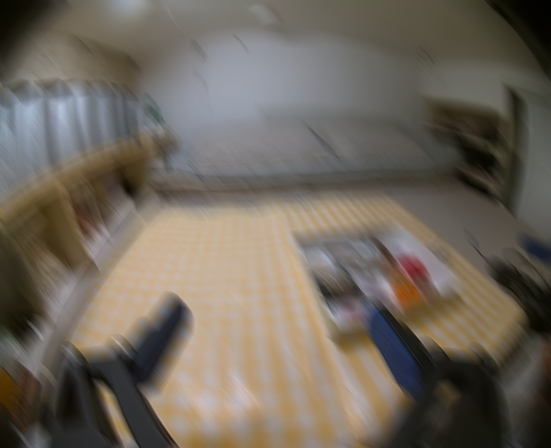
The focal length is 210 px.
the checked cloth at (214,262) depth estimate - 22 inches.
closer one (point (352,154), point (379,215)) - Point (379,215).
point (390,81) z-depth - 50 inches.
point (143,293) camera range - 17 inches.
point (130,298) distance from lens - 16 inches.
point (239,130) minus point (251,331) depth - 35 inches.
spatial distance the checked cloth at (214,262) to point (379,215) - 24 inches.
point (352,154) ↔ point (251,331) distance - 44 inches.
